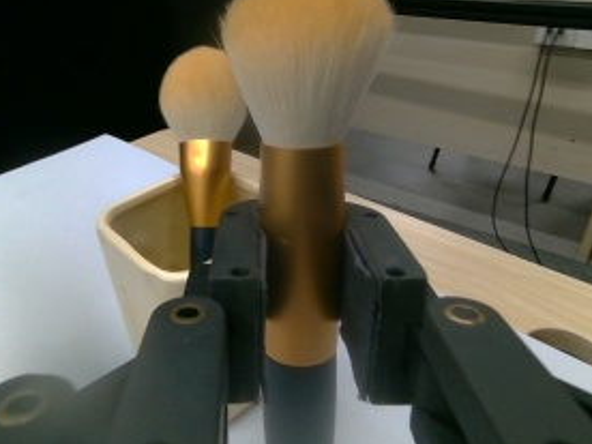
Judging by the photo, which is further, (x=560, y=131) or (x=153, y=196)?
(x=560, y=131)

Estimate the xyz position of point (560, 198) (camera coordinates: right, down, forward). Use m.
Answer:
(0.883, -0.080, 1.634)

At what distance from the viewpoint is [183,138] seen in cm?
24.3

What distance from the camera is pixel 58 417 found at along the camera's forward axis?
0.054 meters

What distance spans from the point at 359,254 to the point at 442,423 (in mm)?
30

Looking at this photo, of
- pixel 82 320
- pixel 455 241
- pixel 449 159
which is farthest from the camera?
pixel 449 159

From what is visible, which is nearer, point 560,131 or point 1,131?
point 1,131

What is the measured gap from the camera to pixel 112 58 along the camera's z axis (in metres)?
1.067

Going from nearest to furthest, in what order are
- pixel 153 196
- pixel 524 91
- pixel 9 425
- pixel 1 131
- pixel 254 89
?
pixel 9 425
pixel 254 89
pixel 153 196
pixel 1 131
pixel 524 91

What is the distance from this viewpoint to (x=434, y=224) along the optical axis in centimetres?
154.6

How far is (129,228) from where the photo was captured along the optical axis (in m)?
0.240

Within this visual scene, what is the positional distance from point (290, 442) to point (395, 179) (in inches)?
69.36

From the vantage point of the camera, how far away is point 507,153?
1.352m

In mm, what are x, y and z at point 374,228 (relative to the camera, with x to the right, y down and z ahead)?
(15, 1, 94)

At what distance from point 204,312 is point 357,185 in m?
1.739

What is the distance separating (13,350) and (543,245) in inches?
57.76

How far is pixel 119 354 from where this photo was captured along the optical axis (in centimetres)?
29.0

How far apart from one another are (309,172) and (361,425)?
0.207 m

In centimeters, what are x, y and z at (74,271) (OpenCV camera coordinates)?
(-17.9, 4.0, 36.2)

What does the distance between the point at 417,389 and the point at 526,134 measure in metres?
1.380

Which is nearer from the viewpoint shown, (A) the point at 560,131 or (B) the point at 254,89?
(B) the point at 254,89

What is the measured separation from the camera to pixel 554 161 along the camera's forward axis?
1294 mm

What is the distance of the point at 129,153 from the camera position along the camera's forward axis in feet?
1.769
